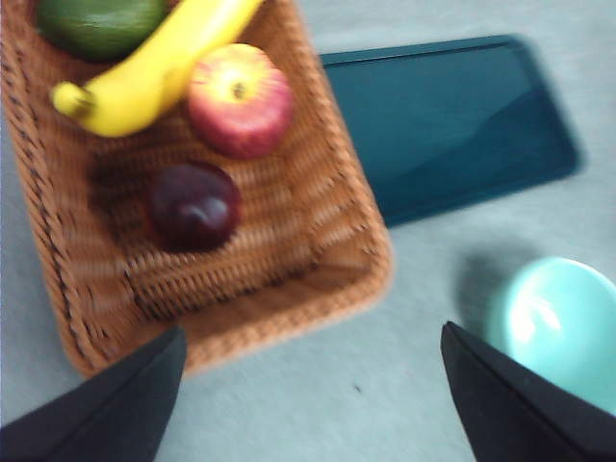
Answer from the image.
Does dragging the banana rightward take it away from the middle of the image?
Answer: no
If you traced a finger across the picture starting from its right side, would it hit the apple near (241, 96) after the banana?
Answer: no
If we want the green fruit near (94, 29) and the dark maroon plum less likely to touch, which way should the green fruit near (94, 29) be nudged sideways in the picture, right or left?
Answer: left
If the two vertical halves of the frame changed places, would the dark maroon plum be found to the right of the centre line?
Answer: yes
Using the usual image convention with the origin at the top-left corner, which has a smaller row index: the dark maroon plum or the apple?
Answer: the apple
